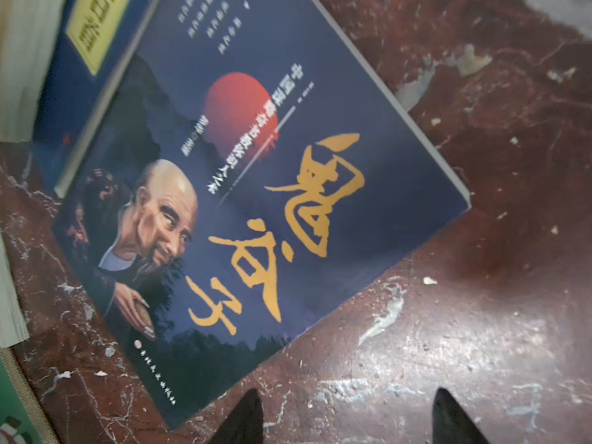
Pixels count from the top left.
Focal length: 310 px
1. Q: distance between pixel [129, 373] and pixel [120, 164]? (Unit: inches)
approx 5.9in
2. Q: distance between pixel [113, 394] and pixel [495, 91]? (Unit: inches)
approx 12.4in
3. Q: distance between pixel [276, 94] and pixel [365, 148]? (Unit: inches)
approx 1.6in
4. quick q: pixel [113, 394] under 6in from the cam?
no
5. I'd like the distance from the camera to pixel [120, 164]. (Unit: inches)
Approximately 7.2in.
